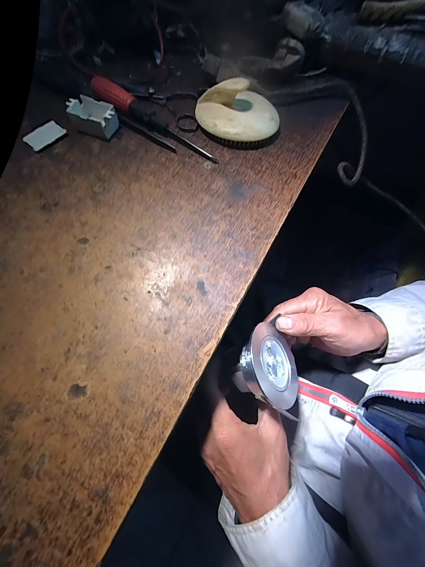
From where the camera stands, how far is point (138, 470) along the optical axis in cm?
15.7

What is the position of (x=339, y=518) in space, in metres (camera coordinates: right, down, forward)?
(0.140, 0.259, 0.258)

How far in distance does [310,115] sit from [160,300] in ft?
0.92

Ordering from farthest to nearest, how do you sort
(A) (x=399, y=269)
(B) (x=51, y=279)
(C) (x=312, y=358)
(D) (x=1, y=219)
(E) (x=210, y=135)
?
(A) (x=399, y=269) > (C) (x=312, y=358) > (E) (x=210, y=135) > (D) (x=1, y=219) > (B) (x=51, y=279)

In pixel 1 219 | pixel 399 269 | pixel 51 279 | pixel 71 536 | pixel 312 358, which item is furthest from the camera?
pixel 399 269

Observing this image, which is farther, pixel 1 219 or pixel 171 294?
pixel 1 219

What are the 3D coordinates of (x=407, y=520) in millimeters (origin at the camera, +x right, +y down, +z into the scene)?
(143, 173, 172)

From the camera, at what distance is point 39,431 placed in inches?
6.43

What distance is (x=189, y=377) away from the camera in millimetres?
179

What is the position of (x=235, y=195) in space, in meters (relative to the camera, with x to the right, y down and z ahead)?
(0.024, -0.089, 0.238)

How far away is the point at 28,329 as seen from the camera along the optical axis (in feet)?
0.61

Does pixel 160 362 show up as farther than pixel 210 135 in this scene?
No

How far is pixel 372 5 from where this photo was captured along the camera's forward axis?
27.6 cm

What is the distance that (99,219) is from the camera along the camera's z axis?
0.23m

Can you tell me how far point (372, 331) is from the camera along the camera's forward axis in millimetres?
255

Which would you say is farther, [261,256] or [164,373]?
[261,256]

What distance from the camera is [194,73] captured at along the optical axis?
29.5cm

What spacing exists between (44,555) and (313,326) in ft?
0.87

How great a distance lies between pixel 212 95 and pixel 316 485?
46.7 cm

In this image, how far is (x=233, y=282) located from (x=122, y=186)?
0.491 feet

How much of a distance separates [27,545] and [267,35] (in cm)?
52.5

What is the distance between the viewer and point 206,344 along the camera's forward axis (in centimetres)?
18.8

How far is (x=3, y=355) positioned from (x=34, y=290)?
0.174 feet
